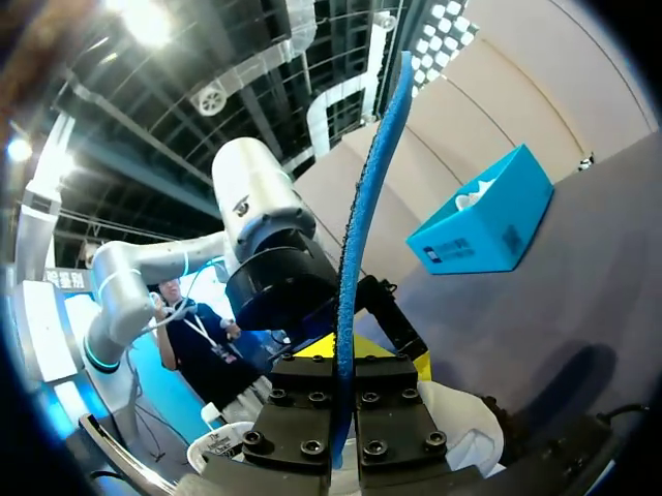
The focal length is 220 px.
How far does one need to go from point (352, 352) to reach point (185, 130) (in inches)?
197.27

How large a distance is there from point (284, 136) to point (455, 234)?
5.899 m

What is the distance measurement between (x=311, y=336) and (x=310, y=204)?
1.890 meters

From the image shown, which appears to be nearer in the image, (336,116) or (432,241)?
(432,241)

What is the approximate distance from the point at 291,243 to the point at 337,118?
6.318 m

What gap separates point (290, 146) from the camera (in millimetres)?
5396

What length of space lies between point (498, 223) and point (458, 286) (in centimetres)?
18.5

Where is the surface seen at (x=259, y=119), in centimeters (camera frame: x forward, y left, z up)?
(415.2, 205.2, 320.8)

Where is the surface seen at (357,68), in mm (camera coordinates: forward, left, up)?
(3815, -282, 4466)

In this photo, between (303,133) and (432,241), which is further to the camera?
(303,133)

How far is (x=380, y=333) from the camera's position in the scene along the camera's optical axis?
0.567m

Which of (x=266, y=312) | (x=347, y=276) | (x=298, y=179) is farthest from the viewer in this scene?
(x=298, y=179)

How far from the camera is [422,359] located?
0.462 ft

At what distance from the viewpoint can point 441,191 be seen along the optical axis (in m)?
1.902

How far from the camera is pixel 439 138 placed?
6.284 feet

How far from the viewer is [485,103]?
1.526m

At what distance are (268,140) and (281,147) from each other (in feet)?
1.691

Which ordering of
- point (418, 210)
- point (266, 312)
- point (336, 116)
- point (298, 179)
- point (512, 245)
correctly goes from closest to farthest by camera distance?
point (266, 312) < point (512, 245) < point (418, 210) < point (298, 179) < point (336, 116)

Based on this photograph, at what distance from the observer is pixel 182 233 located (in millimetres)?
4564

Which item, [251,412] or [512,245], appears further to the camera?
[251,412]

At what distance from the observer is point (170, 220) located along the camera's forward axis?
4.142 metres

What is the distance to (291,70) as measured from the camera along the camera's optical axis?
3.282m

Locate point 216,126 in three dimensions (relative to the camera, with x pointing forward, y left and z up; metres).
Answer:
(3.510, 2.793, 2.773)
